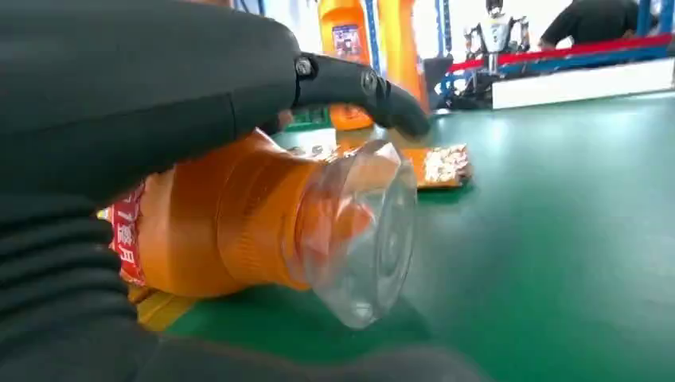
Please tell me the depth of the point at (198, 209) as seen from the camera.
[a] 14 cm
[b] 20 cm
a
Quick one: depth of the point at (179, 212)?
[a] 14 cm
[b] 7 cm
a
